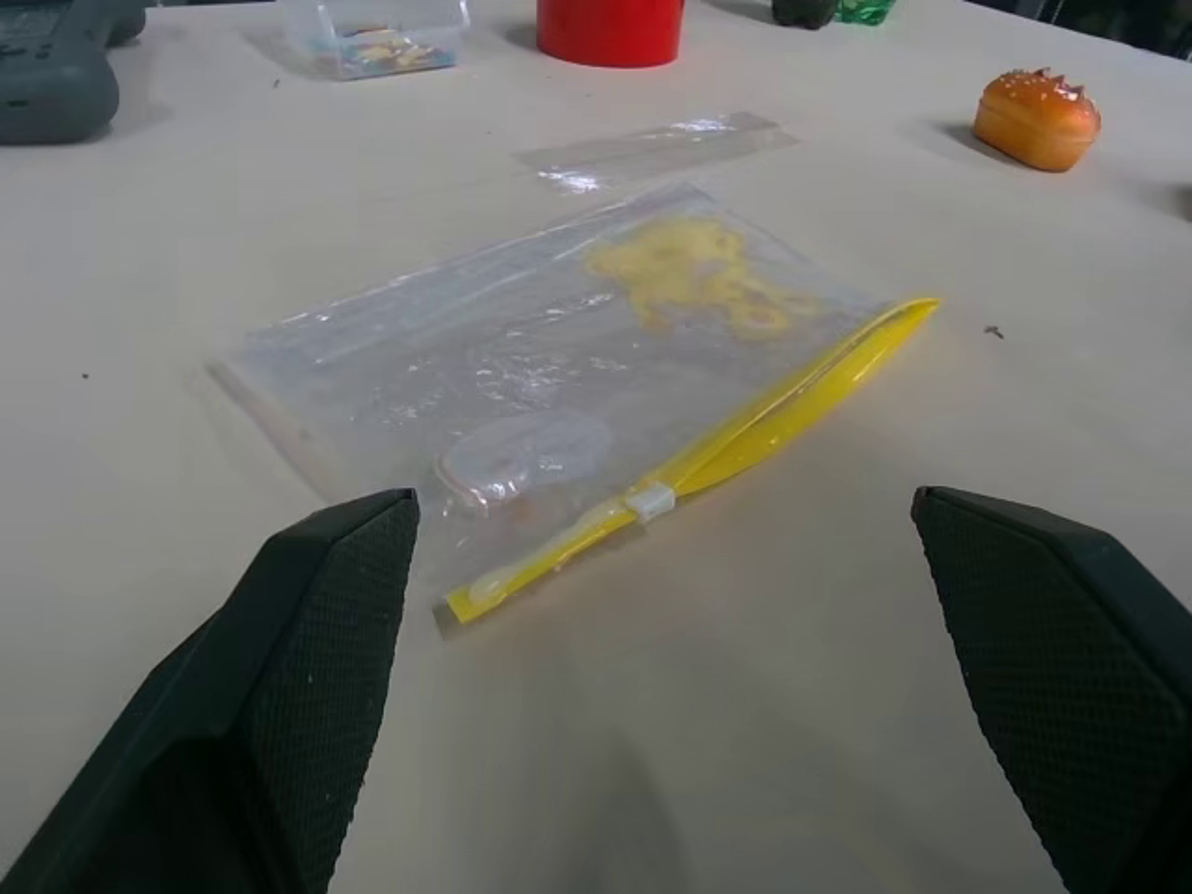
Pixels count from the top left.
how wide is the orange snack at pixel 1040,120, more than 1.3 inches?
Yes.
